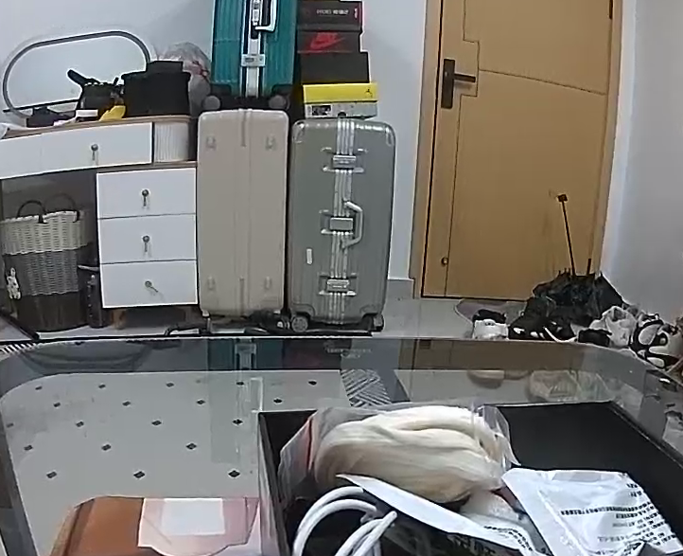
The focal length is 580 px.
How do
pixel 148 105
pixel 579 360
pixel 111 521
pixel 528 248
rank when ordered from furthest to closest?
pixel 528 248 > pixel 148 105 > pixel 579 360 > pixel 111 521

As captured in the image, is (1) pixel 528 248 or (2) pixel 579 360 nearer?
(2) pixel 579 360

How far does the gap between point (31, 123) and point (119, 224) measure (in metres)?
0.52

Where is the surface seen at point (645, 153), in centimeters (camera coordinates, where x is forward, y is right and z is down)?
(235.9, 135.2, -63.1)

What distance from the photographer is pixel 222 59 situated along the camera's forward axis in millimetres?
1844

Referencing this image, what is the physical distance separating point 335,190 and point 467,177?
2.662 feet

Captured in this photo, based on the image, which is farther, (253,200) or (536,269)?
(536,269)

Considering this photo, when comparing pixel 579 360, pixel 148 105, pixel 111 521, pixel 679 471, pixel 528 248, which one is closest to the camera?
pixel 679 471

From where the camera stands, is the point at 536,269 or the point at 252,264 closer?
the point at 252,264

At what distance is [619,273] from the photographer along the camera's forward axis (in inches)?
100.04

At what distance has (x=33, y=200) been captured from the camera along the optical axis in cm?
220.4

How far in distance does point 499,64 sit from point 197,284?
1.58 meters

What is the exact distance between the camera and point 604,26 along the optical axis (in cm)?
238.5

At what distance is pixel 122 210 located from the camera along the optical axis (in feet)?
6.20

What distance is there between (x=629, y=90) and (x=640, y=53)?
199 millimetres

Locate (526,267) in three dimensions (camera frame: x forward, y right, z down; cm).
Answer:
(260.5, 84.7, -7.1)

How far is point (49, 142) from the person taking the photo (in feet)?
5.83

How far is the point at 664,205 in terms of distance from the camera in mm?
2231

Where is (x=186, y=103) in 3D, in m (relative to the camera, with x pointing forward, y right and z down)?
(1.931, -0.528, -0.628)

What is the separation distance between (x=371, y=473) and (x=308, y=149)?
1777 millimetres

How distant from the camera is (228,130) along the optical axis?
6.106 ft

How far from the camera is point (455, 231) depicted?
2541mm

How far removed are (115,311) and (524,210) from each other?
177.0 centimetres
